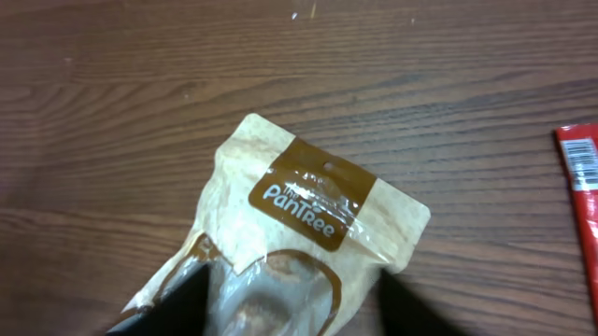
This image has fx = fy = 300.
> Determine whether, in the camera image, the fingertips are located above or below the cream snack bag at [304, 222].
below
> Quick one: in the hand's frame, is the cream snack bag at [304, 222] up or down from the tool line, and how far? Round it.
5 cm down
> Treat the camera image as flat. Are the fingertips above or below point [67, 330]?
above
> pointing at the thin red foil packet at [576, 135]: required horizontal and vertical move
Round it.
18 cm to the right; 1 cm up
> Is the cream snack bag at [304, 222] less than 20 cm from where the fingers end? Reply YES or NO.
YES
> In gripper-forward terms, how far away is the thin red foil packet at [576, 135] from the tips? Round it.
11 cm
